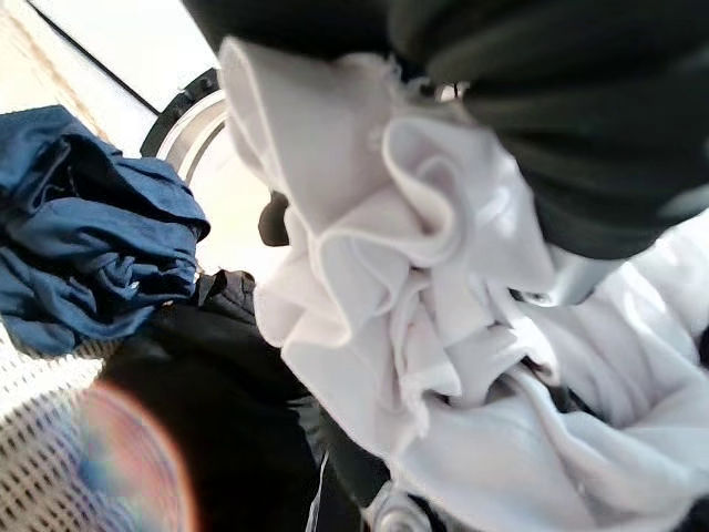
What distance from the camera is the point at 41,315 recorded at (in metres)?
0.23

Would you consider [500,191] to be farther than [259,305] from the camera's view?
No

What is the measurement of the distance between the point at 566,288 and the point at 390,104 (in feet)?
0.20

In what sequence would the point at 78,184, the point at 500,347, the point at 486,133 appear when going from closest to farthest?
the point at 486,133, the point at 500,347, the point at 78,184

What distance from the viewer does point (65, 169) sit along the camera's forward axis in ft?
0.78

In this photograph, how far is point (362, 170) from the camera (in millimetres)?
76

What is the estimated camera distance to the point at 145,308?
0.27 metres

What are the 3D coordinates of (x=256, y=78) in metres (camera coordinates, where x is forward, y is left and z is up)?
(0.068, 0.021, 0.040)

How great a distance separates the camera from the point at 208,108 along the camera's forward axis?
0.45 m

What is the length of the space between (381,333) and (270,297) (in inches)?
1.30

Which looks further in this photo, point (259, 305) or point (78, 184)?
point (78, 184)

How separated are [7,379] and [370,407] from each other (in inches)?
9.44

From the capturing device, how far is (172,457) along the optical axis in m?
0.24

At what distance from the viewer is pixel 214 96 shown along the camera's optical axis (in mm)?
444

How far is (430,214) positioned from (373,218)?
0.01 meters

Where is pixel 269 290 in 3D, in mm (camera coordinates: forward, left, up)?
(97, 26, -2)

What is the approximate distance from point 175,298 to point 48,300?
78 millimetres

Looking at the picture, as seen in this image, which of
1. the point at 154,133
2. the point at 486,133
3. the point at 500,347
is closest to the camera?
the point at 486,133

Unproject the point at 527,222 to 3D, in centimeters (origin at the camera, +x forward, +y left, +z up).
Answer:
(7.6, -3.6, 1.4)

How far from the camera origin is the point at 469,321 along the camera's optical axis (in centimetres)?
9.0

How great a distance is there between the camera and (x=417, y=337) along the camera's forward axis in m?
0.09

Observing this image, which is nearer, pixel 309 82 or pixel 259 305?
pixel 309 82
